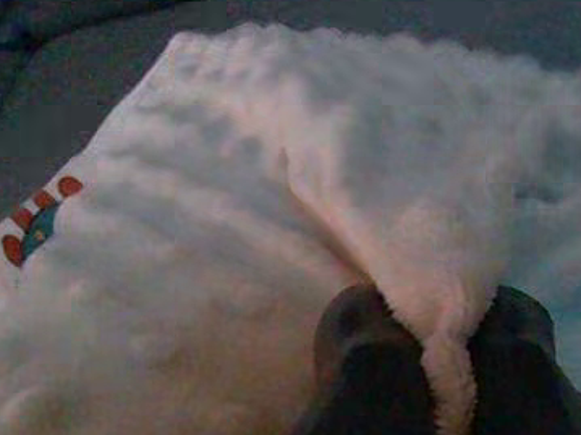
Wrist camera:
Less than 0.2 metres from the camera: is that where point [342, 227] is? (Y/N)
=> Y
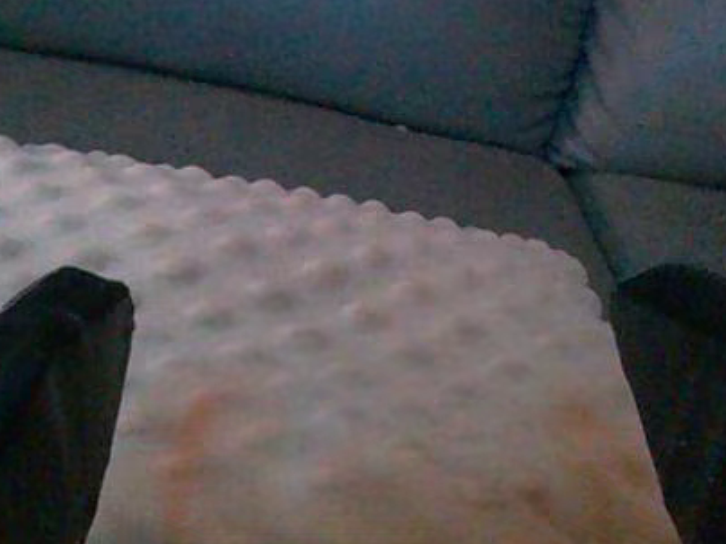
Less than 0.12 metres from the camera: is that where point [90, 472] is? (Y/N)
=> Y
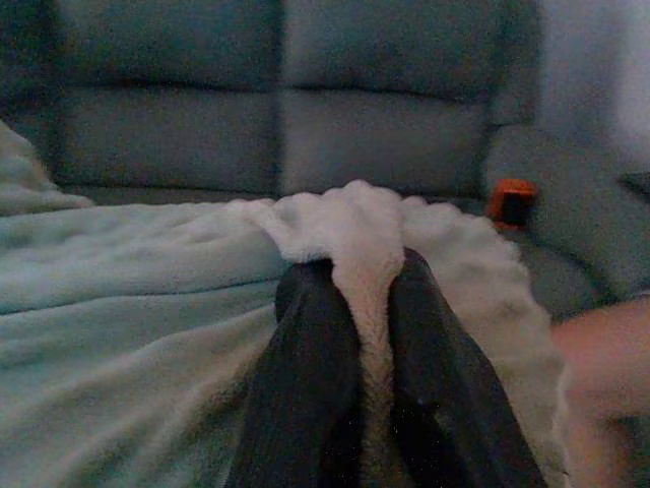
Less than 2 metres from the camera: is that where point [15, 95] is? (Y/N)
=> Y
